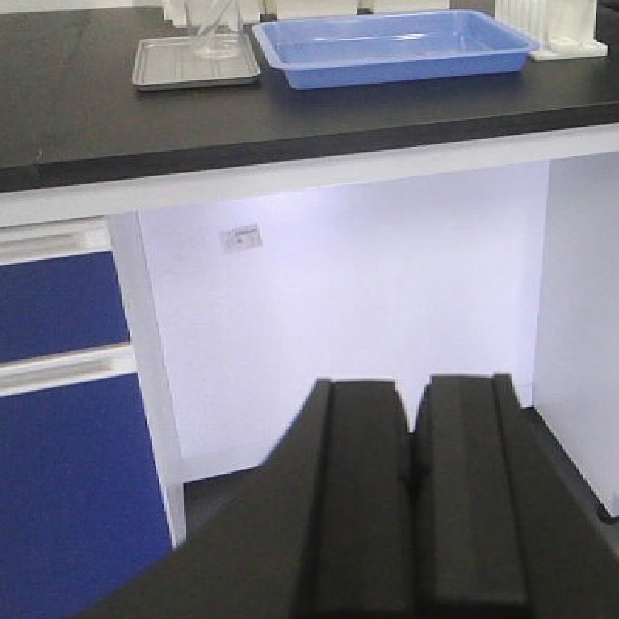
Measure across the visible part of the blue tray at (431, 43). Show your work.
Actual size ≈ 32.5 cm
Endpoints: (265, 56), (525, 36)
Size in the image = √((525 − 265)² + (56 − 36)²) = 261 px
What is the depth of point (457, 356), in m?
1.40
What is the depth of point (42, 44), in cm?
108.5
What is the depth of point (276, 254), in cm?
119.9
